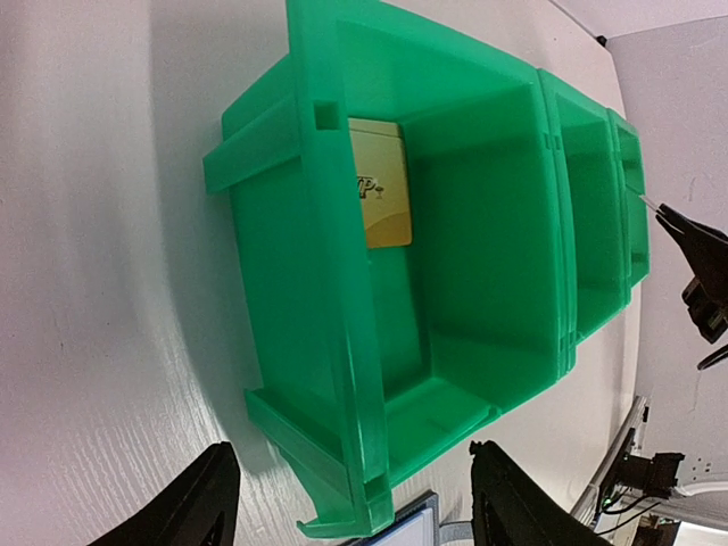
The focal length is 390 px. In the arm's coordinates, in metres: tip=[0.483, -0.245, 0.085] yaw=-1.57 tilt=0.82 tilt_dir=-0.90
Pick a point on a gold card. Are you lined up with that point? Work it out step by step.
Gold card: at (379, 182)
Spot straight below the gripper: (352, 466)
Offset right in the image: about 0.061 m
Offset up in the image: about 0.094 m
Image right, in the arm's axes = (cos(yaw), sin(yaw)) = (cos(-1.57), sin(-1.57)) = (0.001, -1.000)
Image up, in the arm's axes = (-sin(yaw), cos(yaw)) = (1.000, 0.001)
Move = offset right * image right + offset up * image up = 0.061 * (0.001, -1.000) + 0.094 * (1.000, 0.001) = (0.094, -0.061) m
Target = tip + move = (0.483, -0.245) + (0.094, -0.061) = (0.577, -0.306) m
Length of the move = sqrt(0.094^2 + (-0.061)^2) = 0.112 m
Lined up (within 0.02 m)? 0.112 >= 0.02, so no
